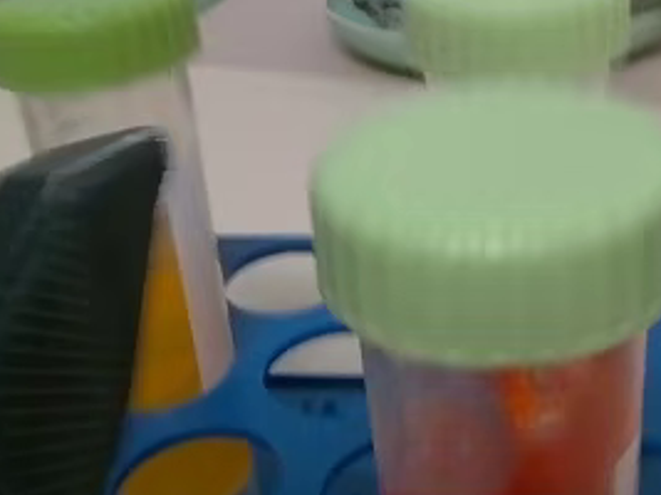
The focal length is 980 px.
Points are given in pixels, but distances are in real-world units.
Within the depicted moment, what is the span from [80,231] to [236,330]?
0.314 ft

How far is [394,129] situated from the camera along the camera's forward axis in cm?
8.8

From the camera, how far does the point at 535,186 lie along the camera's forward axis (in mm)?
81

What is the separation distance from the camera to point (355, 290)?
0.257ft

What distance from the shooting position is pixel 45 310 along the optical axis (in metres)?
0.075

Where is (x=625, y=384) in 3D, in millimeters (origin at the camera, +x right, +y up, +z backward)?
(27, -13, -90)

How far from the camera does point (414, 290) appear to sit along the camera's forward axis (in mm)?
78

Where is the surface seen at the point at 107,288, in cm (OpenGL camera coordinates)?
(-1.9, -0.3, -8.7)

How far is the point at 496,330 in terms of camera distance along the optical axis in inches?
3.18

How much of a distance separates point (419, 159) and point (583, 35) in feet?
0.193

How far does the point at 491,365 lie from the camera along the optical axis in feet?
0.273

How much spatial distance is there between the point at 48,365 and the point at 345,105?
364 mm

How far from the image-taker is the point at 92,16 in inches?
5.32

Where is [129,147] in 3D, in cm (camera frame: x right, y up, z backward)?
(-2.0, 1.0, -10.0)

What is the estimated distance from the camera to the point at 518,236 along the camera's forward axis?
0.255ft

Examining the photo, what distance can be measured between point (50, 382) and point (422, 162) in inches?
1.32

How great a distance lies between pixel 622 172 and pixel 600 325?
0.013m
